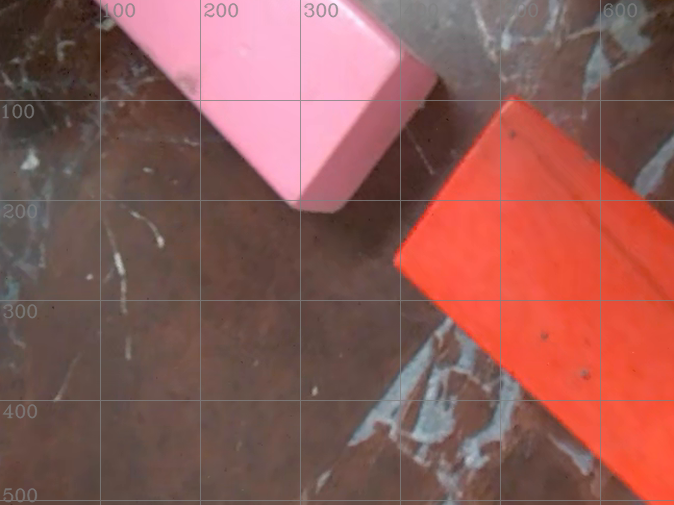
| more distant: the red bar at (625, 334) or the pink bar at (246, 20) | the pink bar |
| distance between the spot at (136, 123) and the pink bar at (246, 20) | 0.039 metres |
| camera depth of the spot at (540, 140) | 0.094 metres |
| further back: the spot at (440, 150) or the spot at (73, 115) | the spot at (73, 115) |
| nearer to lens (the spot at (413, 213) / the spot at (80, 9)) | the spot at (413, 213) |
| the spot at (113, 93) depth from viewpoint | 0.150 metres |
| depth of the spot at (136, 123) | 0.147 metres |
